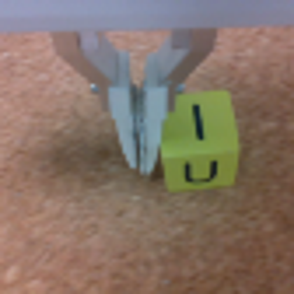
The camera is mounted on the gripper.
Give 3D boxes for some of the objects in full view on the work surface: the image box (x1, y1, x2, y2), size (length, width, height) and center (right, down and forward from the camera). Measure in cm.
1. yellow-green cube: [161, 91, 238, 192]; [4.2, 3.6, 2.8]; [2.5, -0.3, 18.5] cm

